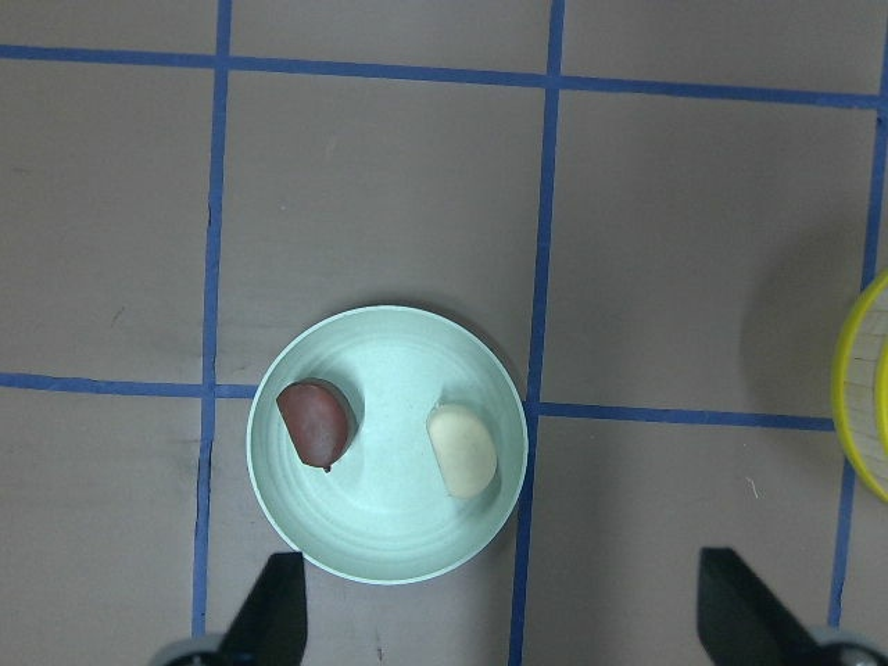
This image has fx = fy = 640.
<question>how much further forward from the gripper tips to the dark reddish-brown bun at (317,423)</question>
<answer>282 millimetres</answer>
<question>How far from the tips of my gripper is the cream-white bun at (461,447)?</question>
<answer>290 millimetres</answer>
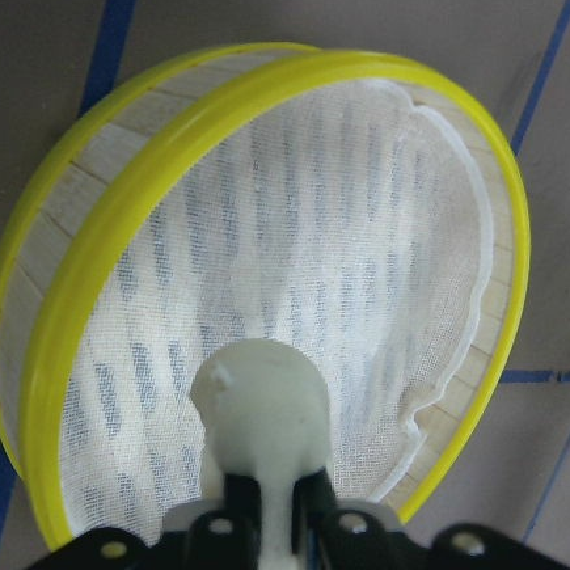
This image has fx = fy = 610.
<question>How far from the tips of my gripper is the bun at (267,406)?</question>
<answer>25 millimetres</answer>
